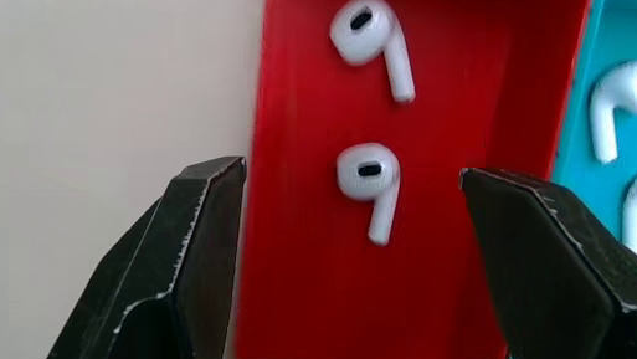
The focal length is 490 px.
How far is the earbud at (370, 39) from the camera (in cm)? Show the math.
True span: about 2.9 cm
Endpoints: (348, 3), (407, 101)
Apparent span = sqrt((407 - 348)^2 + (101 - 3)^2) = 114 px
Depth = focal length * true span / apparent span = 490 * 2.9 / 114 = 12.5 cm
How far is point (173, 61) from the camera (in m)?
0.127
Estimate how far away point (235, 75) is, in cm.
13.0
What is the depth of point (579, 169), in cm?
14.2
